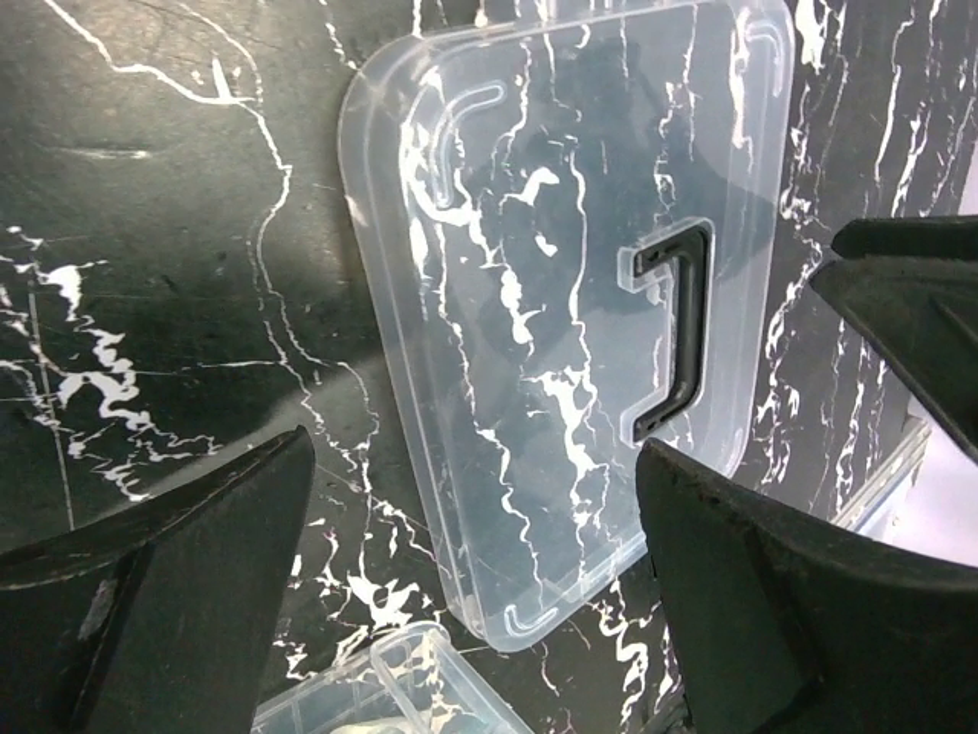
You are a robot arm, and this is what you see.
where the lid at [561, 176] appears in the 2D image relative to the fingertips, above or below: above
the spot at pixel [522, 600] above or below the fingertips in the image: below
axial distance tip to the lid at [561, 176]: 9.1 centimetres
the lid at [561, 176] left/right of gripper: right
